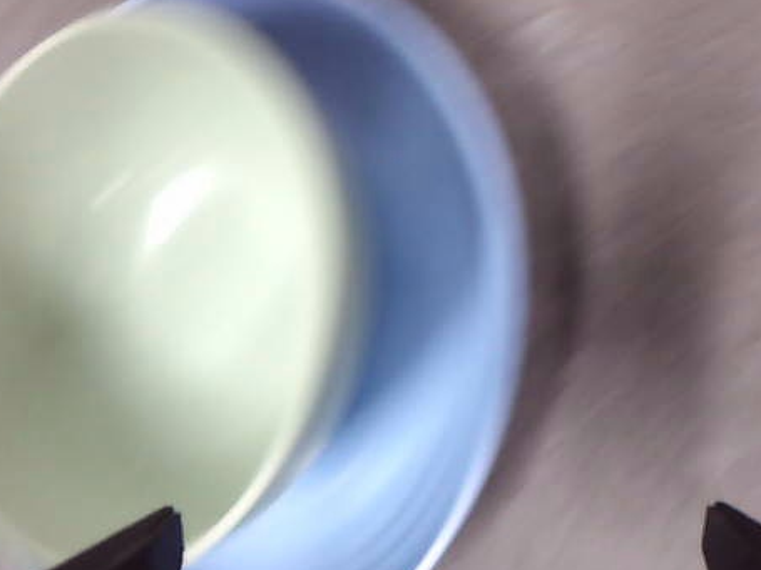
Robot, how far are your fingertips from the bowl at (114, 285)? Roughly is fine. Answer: It measures 17 cm.
